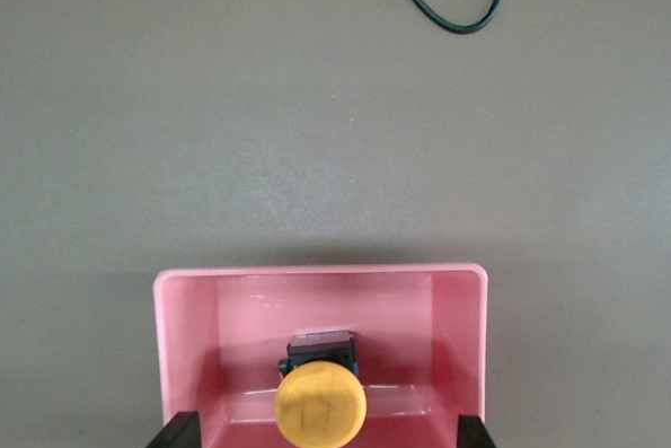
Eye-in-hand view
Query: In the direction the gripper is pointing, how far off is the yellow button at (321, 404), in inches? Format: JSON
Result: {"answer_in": 0.8}
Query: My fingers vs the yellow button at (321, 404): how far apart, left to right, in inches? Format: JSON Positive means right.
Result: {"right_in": -0.2}
